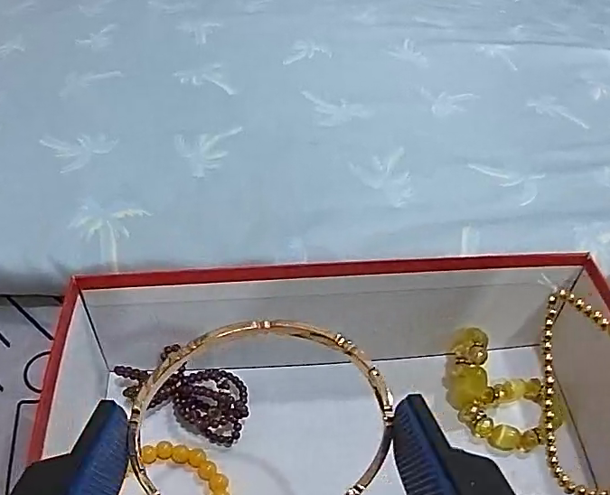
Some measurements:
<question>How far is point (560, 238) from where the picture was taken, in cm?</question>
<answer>28.2 centimetres</answer>
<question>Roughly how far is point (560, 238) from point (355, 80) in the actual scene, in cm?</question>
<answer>19.2 centimetres</answer>
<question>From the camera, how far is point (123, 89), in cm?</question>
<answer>36.8 centimetres</answer>
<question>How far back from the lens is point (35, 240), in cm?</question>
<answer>25.8 centimetres</answer>
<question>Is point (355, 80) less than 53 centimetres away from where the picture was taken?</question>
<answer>yes</answer>
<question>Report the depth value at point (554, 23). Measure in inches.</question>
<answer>21.9 inches</answer>
